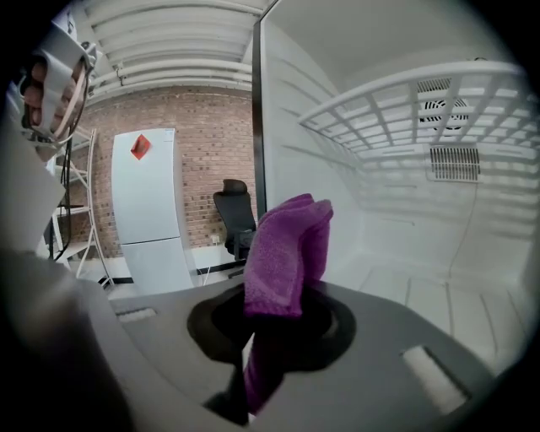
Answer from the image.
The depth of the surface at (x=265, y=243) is 8.9cm.
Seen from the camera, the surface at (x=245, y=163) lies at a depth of 150.9cm.
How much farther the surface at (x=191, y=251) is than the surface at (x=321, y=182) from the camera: 111.5cm.
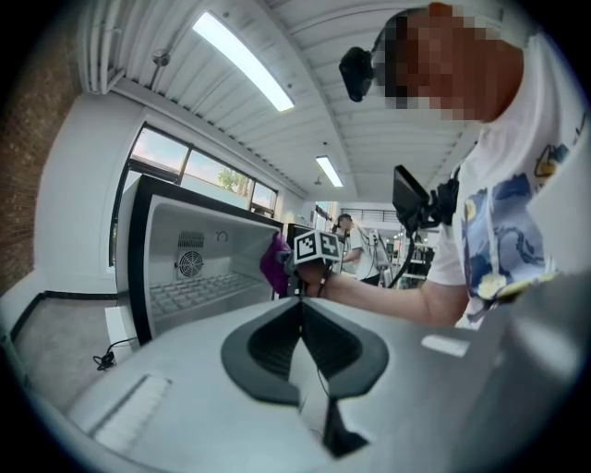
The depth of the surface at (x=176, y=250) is 31.4cm.
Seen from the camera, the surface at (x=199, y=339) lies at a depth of 4.8cm.
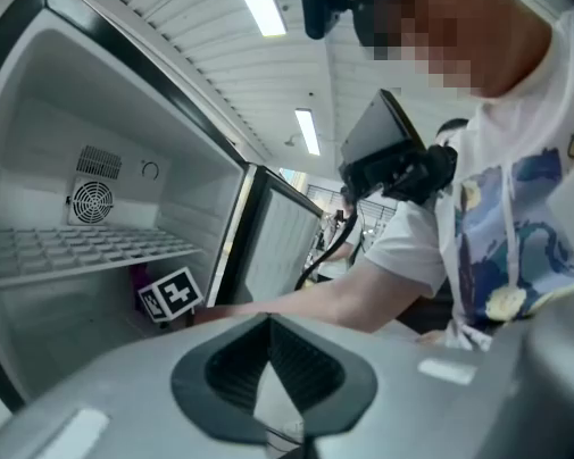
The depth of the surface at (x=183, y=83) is 169.9cm.
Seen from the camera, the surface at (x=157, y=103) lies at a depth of 10.9cm.
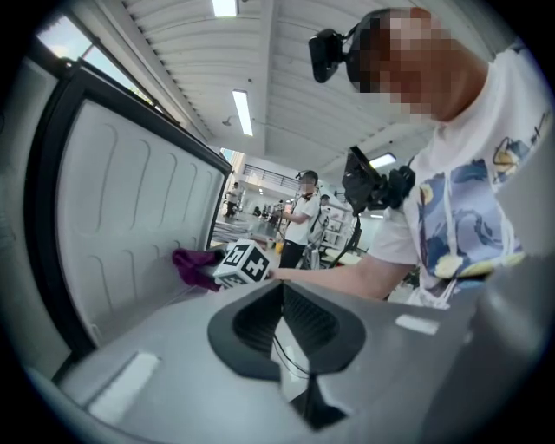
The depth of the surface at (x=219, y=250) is 30.2cm.
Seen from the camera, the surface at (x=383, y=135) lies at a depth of 150.7cm.
